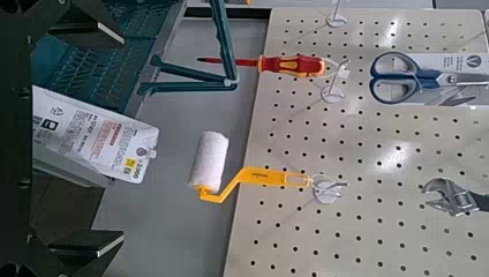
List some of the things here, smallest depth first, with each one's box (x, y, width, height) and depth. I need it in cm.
1. white packaged card: [32, 87, 127, 97]; 26.8 cm
2. metal adjustable wrench: [422, 178, 67, 39]; 27.8 cm
3. yellow paint roller: [189, 132, 122, 71]; 32.7 cm
4. blue-handled scissors: [369, 52, 120, 53]; 33.9 cm
5. beige pegboard: [225, 9, 264, 268]; 35.6 cm
6. red screwdriver: [197, 55, 129, 22]; 36.9 cm
7. metal pegboard hook: [311, 174, 38, 30]; 37.8 cm
8. metal pegboard hook: [321, 59, 30, 45]; 44.1 cm
9. metal pegboard hook: [326, 0, 21, 28]; 50.2 cm

